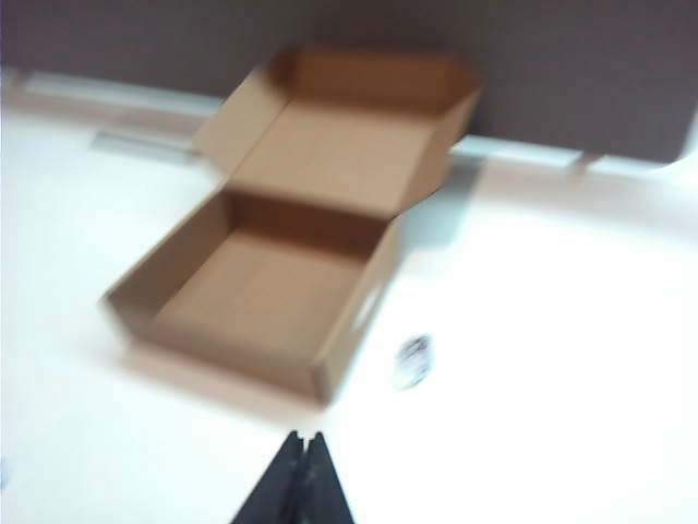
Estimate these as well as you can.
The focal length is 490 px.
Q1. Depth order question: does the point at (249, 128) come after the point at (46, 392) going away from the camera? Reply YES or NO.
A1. YES

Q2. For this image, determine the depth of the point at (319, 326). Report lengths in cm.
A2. 45.3 cm

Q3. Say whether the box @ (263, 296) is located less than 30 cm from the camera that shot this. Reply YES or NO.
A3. NO

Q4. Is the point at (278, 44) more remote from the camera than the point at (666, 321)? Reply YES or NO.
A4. YES

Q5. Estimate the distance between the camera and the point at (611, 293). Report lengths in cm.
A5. 45.9 cm

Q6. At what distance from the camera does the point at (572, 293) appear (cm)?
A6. 46.3 cm

